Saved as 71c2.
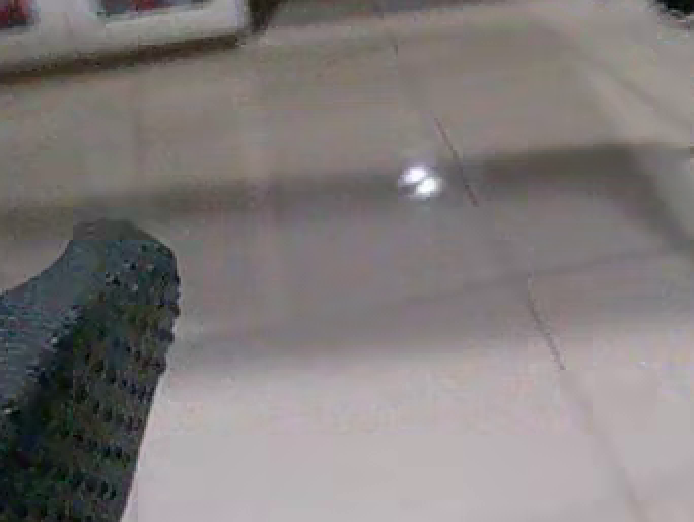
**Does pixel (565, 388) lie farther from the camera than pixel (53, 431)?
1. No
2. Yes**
2

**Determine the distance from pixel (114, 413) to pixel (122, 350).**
0.006 m

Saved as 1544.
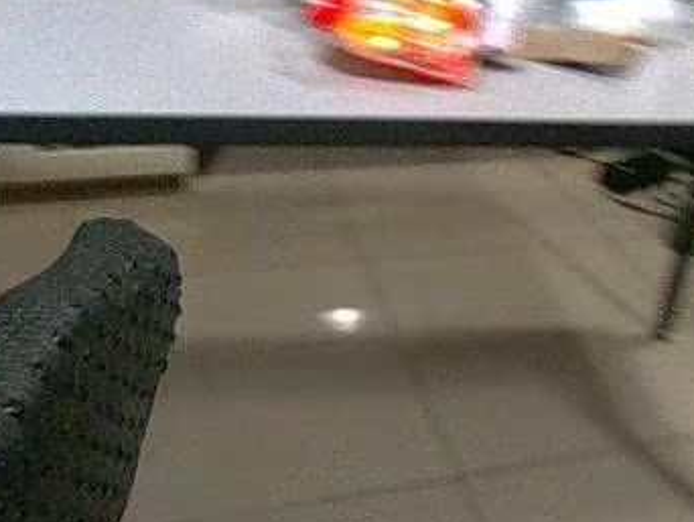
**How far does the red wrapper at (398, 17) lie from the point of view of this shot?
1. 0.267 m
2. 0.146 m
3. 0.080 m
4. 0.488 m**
4

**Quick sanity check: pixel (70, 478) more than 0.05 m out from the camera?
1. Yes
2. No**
1

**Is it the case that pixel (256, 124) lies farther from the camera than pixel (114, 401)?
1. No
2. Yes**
2

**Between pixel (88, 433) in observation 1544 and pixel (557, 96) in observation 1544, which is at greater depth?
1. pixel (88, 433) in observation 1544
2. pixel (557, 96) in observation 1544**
2

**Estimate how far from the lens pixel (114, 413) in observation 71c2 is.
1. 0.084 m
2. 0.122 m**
1

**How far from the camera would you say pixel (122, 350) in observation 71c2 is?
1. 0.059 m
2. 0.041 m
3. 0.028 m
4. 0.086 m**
4

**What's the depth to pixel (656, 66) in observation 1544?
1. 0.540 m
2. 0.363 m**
1

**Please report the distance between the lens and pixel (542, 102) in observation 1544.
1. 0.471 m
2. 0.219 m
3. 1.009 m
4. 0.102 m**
1

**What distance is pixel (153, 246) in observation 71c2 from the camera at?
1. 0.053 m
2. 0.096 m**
2

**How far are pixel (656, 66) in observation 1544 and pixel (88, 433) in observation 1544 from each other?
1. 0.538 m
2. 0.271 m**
1

